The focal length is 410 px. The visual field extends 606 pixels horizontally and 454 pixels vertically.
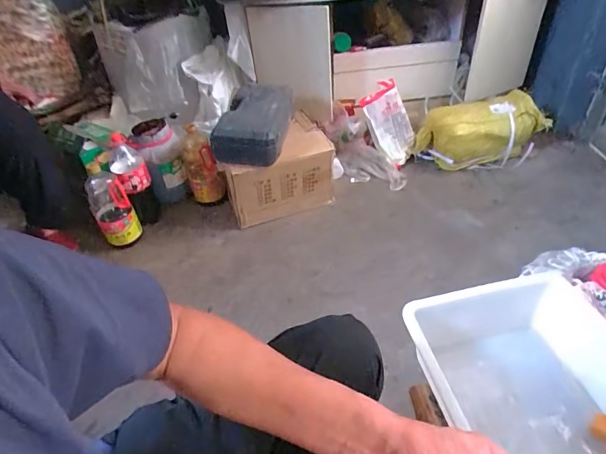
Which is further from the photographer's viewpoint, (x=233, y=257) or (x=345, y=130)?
(x=345, y=130)

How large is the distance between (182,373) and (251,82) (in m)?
1.227

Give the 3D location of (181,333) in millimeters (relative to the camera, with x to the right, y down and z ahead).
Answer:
(-114, 100, 382)

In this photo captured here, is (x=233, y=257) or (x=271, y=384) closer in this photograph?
(x=271, y=384)

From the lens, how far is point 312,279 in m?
1.214

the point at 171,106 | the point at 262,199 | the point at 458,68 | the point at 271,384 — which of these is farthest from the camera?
the point at 458,68

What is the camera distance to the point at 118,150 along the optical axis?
115.8 centimetres

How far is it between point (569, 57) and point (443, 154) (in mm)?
594

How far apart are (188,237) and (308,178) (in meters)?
0.440

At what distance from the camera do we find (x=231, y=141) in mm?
1163

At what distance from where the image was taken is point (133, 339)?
32.8 centimetres

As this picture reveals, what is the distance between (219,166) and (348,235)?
18.14 inches

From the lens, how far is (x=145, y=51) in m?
1.341

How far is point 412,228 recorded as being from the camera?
1.301m

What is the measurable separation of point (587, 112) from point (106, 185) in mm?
1660

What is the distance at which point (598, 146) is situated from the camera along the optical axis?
1479 mm

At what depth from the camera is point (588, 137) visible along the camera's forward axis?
150.1 centimetres

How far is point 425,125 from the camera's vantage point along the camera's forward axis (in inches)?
55.99

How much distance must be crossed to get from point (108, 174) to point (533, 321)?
1.097 metres

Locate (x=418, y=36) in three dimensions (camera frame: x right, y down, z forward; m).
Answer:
(0.421, -0.694, 1.482)

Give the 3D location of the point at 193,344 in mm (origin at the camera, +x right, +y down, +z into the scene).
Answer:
(-102, 110, 379)

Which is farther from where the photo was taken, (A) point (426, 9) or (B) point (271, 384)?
(A) point (426, 9)

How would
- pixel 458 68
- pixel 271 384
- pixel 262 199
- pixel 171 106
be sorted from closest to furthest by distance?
1. pixel 271 384
2. pixel 262 199
3. pixel 171 106
4. pixel 458 68
